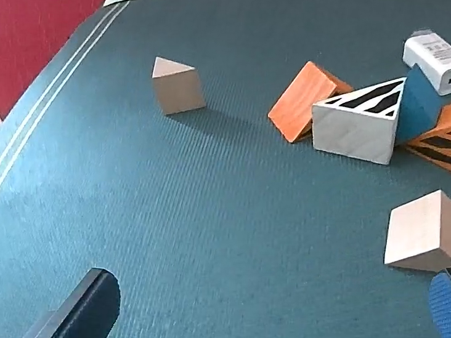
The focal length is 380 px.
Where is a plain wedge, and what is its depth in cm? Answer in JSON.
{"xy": [178, 85], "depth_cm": 22.3}
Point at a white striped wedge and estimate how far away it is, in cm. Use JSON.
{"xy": [358, 122], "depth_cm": 17.4}
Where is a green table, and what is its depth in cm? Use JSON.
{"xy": [214, 282], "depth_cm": 14.5}
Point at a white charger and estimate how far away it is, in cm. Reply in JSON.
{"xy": [438, 64], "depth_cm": 20.9}
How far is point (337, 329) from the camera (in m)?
0.126
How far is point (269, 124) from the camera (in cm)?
21.4
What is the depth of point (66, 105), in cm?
25.7
